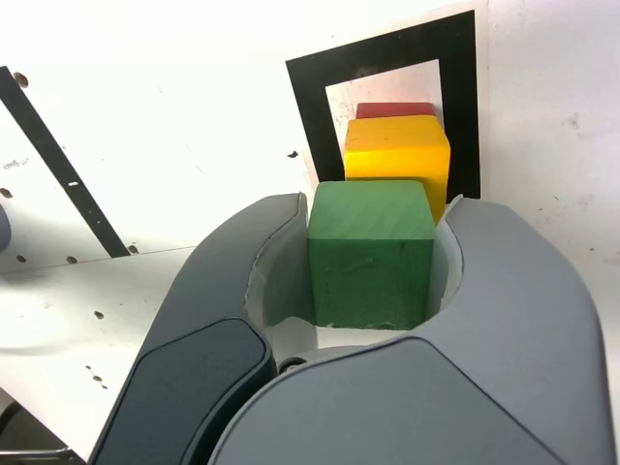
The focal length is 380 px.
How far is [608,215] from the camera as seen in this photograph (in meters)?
0.231

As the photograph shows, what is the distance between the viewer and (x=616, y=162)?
21.2 centimetres

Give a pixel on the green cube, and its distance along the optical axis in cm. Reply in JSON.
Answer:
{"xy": [368, 255], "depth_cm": 11.3}

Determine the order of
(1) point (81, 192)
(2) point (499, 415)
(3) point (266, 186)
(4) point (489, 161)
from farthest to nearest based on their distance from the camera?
1. (1) point (81, 192)
2. (3) point (266, 186)
3. (4) point (489, 161)
4. (2) point (499, 415)

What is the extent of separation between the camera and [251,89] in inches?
8.62

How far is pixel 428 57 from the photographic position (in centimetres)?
19.6

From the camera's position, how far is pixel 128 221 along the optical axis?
28.9cm

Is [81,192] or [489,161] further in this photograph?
[81,192]

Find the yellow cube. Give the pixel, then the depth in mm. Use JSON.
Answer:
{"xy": [398, 158], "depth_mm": 145}

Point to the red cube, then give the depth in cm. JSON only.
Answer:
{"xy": [396, 108], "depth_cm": 21.2}

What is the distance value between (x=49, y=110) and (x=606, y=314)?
1.354 feet

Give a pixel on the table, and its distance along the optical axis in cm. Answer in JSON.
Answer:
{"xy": [173, 117], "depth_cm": 23.6}

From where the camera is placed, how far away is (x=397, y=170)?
0.481 ft

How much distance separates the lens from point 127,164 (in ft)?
0.852

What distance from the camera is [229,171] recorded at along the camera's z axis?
0.826ft

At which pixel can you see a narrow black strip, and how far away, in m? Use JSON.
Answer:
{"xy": [59, 166], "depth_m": 0.269}

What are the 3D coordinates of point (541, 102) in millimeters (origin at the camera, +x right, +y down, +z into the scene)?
(125, -70, 200)

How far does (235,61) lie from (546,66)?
0.164m

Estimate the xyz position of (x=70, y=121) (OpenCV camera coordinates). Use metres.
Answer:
(-0.157, -0.074, 0.248)

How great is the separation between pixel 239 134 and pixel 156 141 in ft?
0.190

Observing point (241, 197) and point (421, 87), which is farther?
point (241, 197)

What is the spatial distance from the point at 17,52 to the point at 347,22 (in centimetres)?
19.8
